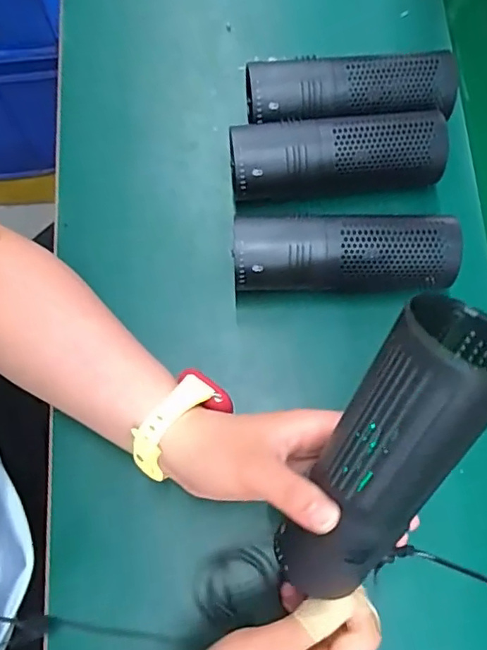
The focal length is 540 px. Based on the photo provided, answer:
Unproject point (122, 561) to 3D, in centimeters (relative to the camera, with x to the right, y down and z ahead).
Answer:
(-8.4, 16.4, 37.0)

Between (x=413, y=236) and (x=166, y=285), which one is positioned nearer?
(x=413, y=236)

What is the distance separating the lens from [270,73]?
1.391 ft

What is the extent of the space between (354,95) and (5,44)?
68.7 centimetres

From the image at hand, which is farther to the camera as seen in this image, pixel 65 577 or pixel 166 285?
pixel 166 285

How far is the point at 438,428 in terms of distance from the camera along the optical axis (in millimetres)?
208

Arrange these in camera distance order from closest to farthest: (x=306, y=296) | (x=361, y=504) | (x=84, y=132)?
(x=361, y=504), (x=306, y=296), (x=84, y=132)

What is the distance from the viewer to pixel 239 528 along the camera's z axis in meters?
0.368

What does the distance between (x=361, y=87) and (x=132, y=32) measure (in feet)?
0.710

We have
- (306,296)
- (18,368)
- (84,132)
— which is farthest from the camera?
(84,132)

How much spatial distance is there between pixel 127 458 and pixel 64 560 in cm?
8.1

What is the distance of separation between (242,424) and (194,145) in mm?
261

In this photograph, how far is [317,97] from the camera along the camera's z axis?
43.1 cm

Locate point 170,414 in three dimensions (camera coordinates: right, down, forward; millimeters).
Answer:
(-42, 51, 309)

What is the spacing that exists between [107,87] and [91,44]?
0.166 ft

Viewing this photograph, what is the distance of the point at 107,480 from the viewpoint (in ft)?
1.230

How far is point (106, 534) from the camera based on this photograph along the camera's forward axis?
1.222 feet

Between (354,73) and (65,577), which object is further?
(354,73)

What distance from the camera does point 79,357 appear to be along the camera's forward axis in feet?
1.087

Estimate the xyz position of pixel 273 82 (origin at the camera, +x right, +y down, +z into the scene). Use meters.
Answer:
(0.023, -0.181, 0.423)

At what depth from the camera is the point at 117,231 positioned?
0.440m

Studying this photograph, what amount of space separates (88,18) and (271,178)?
0.254 meters

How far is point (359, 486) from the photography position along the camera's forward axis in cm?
23.3
